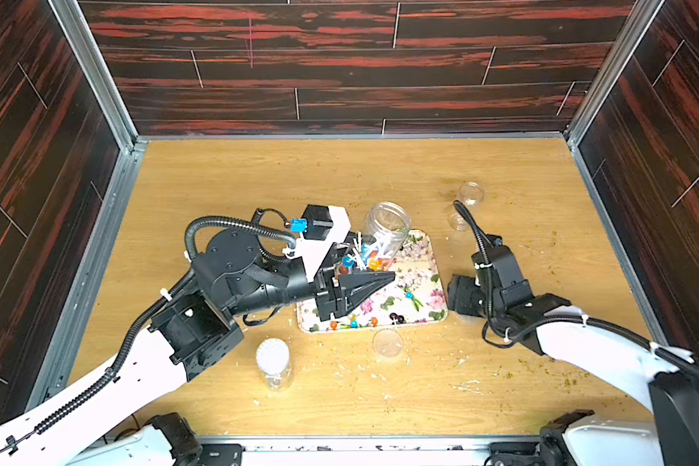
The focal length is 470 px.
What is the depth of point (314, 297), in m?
0.56
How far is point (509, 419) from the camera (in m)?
0.80
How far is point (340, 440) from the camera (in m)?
0.79
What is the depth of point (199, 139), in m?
1.23
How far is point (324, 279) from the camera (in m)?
0.55
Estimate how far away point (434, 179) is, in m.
1.13
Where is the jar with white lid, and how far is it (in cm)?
(273, 354), 76.2 cm
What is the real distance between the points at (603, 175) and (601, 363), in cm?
73.2
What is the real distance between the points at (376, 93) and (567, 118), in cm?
51.7
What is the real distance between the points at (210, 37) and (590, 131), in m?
0.97
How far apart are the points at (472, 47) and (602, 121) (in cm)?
40.5
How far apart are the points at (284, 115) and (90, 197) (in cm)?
49.8
